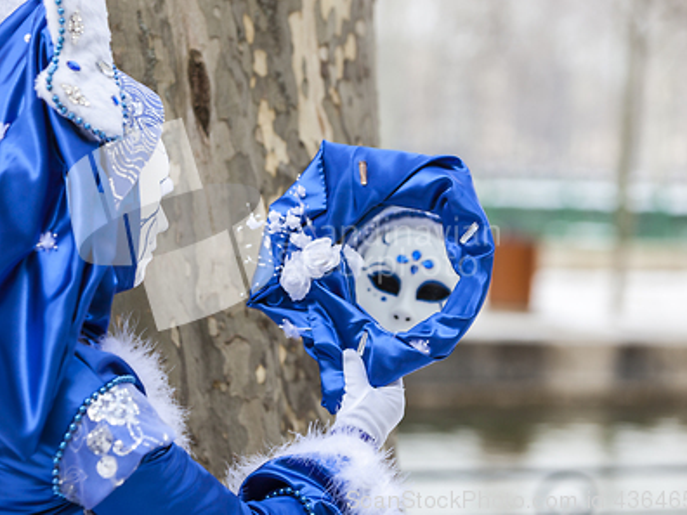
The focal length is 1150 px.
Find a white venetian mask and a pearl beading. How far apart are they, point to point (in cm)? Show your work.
White venetian mask: at (151, 208), depth ≈ 148.1 cm
Pearl beading: at (78, 422), depth ≈ 134.0 cm
Offset across the image ≈ 26.1 cm
Depth offset = 148.1 - 134.0 = 14.1 cm
Straight-line distance = sqrt(offset across the image^2 + depth offset^2) = sqrt(26.1^2 + 14.1^2) = 29.7 cm
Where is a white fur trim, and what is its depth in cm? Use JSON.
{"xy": [151, 380], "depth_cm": 157.5}
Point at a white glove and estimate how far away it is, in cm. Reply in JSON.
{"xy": [368, 401], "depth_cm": 162.8}
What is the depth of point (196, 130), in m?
2.015
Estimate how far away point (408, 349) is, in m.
1.602
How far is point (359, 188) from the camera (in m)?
1.669
